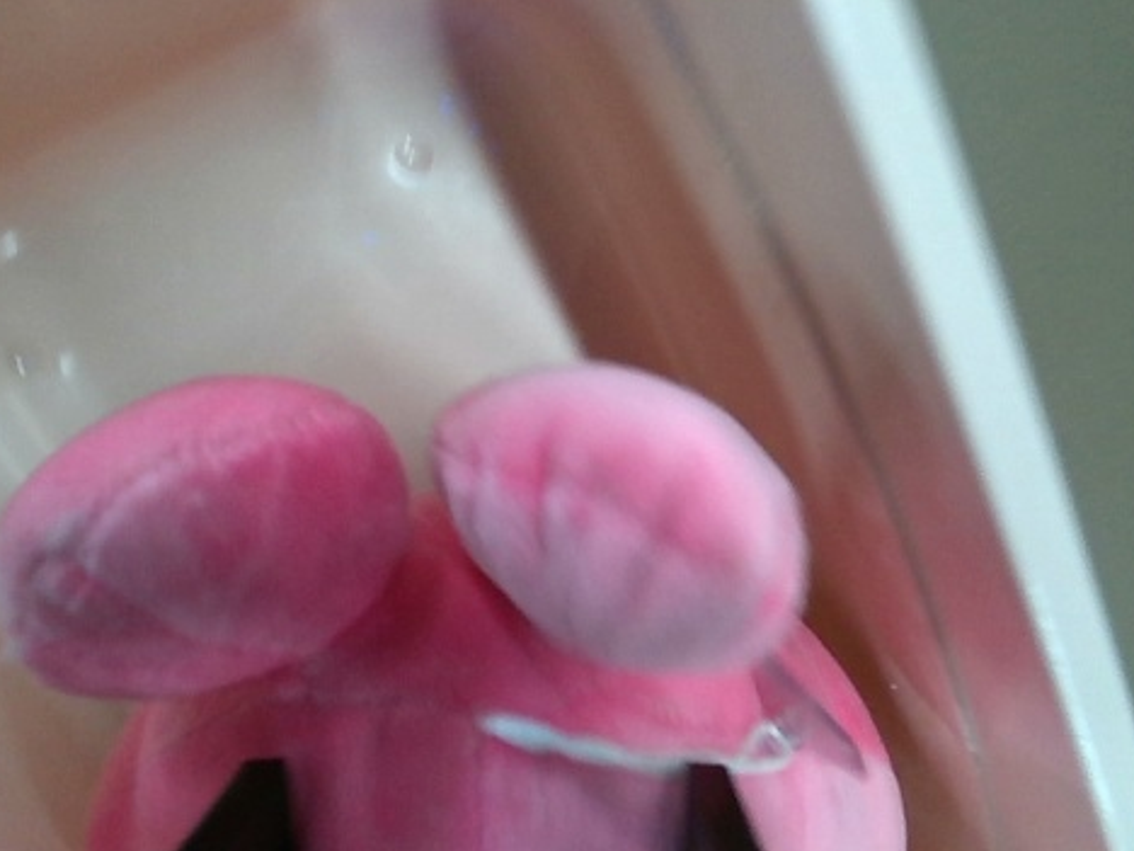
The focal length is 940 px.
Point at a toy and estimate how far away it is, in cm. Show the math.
Pixel: (488, 670)
Edges: (93, 826), (806, 572)
Size in pixels = sqrt((806 - 93)^2 + (826 - 572)^2) = 757 px
Actual size ≈ 13.2 cm
Depth = focal length * actual size / size in pixels = 940 * 13.2 / 757 = 16.4 cm
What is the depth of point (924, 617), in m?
0.307
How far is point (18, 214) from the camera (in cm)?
23.2
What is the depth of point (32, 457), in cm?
24.6
